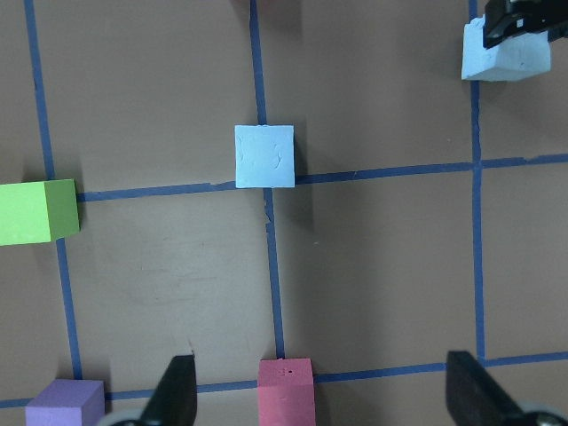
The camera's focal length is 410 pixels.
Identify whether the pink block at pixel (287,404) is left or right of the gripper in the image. left
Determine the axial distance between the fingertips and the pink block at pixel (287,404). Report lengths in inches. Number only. 10.1
